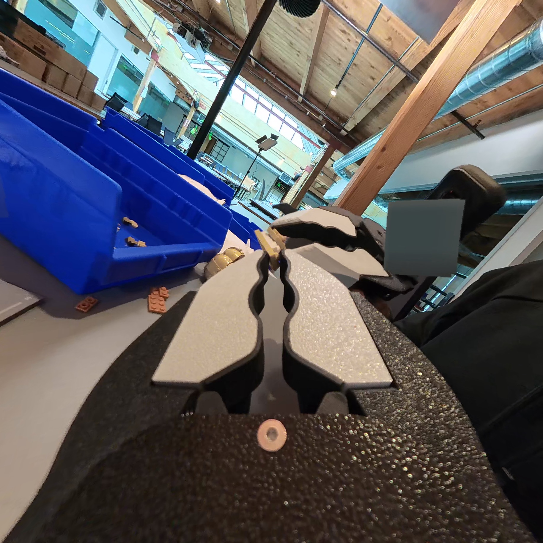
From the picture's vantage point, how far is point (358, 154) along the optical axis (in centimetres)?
459.2

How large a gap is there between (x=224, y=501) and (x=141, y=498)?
14 mm

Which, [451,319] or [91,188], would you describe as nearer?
[91,188]

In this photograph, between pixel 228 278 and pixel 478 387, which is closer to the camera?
pixel 228 278

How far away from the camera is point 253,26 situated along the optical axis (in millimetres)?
1232

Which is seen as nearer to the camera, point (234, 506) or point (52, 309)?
point (234, 506)

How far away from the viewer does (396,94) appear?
12.392 ft

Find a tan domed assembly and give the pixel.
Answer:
(225, 260)

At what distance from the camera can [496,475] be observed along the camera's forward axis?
0.588ft

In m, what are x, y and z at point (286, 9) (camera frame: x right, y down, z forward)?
(0.086, -1.442, 1.318)

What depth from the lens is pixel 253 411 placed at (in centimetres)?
20.4

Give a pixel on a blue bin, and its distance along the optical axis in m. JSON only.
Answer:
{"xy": [82, 234], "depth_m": 0.181}

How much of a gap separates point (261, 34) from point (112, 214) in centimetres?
608.5

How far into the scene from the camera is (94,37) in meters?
5.042

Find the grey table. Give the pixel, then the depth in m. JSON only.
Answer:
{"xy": [67, 373], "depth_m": 0.146}

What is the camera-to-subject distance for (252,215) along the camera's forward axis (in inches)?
98.65

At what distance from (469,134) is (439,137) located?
2.353 ft

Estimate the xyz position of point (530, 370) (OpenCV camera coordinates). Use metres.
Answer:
(0.245, 0.093, 0.222)

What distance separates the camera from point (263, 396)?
0.225 meters

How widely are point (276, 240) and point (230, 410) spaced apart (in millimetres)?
138
